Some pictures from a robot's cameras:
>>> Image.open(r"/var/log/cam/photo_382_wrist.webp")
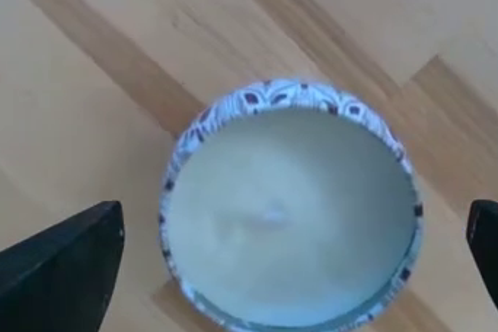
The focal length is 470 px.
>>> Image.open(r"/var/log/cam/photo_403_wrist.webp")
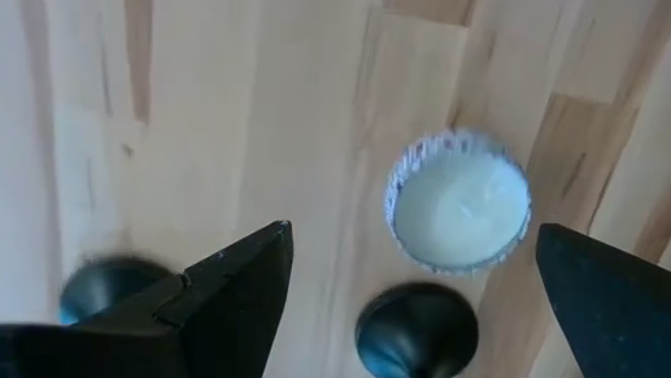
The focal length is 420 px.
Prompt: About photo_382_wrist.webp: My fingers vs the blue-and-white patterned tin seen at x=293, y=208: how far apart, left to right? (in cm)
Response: left 0.3

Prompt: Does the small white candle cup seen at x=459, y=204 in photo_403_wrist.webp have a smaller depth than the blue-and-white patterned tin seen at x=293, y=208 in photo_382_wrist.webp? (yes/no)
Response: no

